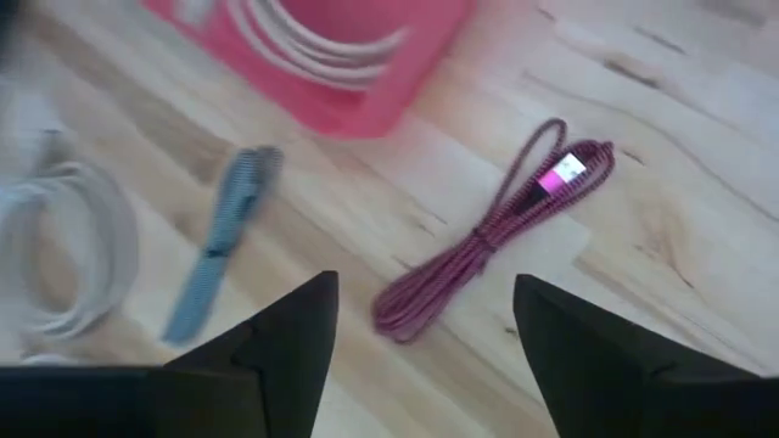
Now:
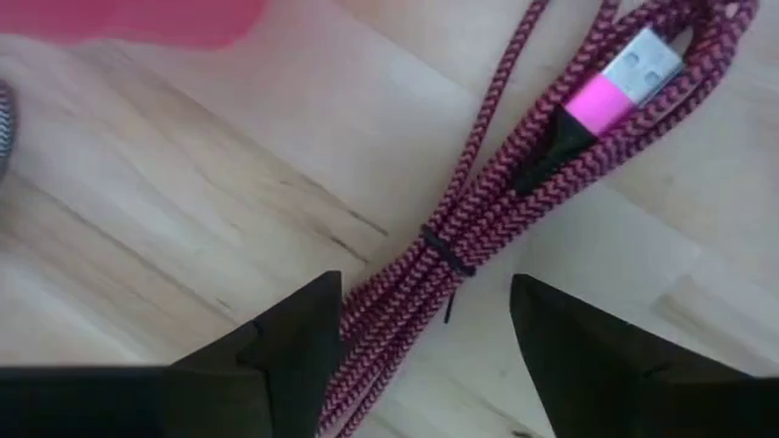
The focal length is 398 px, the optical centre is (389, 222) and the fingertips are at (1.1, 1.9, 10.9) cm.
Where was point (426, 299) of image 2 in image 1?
[471, 261]
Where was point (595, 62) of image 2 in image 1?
[552, 165]
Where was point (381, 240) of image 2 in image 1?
[443, 226]
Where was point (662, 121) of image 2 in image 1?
[581, 192]
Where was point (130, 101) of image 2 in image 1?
[334, 162]
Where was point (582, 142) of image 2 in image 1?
[543, 196]
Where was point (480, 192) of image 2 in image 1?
[500, 214]
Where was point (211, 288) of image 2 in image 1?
[361, 252]
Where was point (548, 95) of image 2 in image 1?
[532, 176]
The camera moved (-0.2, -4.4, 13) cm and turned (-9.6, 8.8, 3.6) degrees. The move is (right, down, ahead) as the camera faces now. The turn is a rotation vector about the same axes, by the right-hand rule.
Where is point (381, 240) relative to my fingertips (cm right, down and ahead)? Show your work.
Same point in image 1: (443, 226)
Lens distortion: small
Corrected for the turn = (443, 226) rotated by (9.6, -8.8, -3.6) degrees = (380, 157)
Parallax in y = 157 - 240 = -83 px
Pixels from centre = 157 - 222 = -65 px
Depth = (focal length * move down - pixels from centre * move ahead) / parallax = (398 * (-4.4) - (-65) * 13) / (-83) = (-1751.2 - (-845)) / (-83) = -906.2 / (-83) = 10.9 cm
Right of the camera = (x - centre x) * depth / focal length = (381 - 389) * 10.9 / 398 = -0.2 cm
Down from the camera = (y - centre y) * depth / focal length = (240 - 222) * 10.9 / 398 = 0.5 cm
Offset = (right, down, depth) - fingertips = (-0.2, 0.5, 10.9) - (1.1, 1.9, 10.9) = (-1.3, -1.4, 0.0) cm
Between the fingers? maybe
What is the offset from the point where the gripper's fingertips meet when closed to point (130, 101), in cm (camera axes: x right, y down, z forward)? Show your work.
Same point in image 1: (334, 162)
Lens distortion: small
Corrected for the turn = (334, 162) rotated by (9.6, -8.8, -3.6) degrees = (260, 94)
Parallax in x = 260 - 130 = 130 px
Pixels from centre = 260 - 389 = -129 px
Depth = (focal length * move right - pixels from centre * move ahead) / parallax = (398 * (-0.2) - (-129) * 13) / 130 = (-79.6 - (-1677)) / 130 = 1597.4 / 130 = 12.3 cm
Right of the camera = (x - centre x) * depth / focal length = (130 - 389) * 12.3 / 398 = -8.0 cm
Down from the camera = (y - centre y) * depth / focal length = (101 - 222) * 12.3 / 398 = -3.7 cm
Offset = (right, down, depth) - fingertips = (-8.0, -3.7, 12.3) - (1.1, 1.9, 10.9) = (-9.1, -5.6, 1.4) cm
Between the fingers? no
